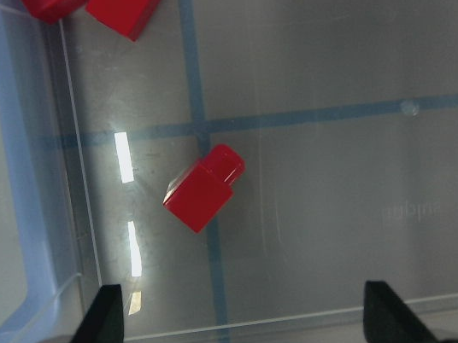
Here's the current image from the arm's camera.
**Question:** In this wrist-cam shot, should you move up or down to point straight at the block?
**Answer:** The answer is up.

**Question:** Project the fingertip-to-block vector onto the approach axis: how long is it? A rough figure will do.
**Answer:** Something like 0.10 m.

